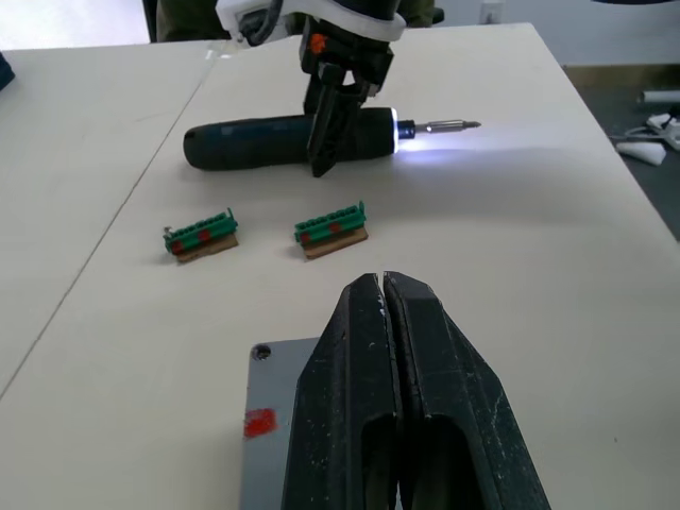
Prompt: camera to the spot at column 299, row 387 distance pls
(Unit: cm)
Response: The depth of the spot at column 299, row 387 is 6.3 centimetres.

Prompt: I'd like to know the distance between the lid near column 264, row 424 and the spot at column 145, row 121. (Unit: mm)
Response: In the real scene, the lid near column 264, row 424 and the spot at column 145, row 121 are separated by 398 millimetres, point to point.

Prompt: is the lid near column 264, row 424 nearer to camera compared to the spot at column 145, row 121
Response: Yes.

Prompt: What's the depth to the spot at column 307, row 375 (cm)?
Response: The depth of the spot at column 307, row 375 is 6.4 centimetres.

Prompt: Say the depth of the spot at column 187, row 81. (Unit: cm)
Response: From the viewpoint of this photo, the spot at column 187, row 81 is 49.9 centimetres away.

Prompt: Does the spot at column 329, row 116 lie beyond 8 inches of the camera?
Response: Yes.

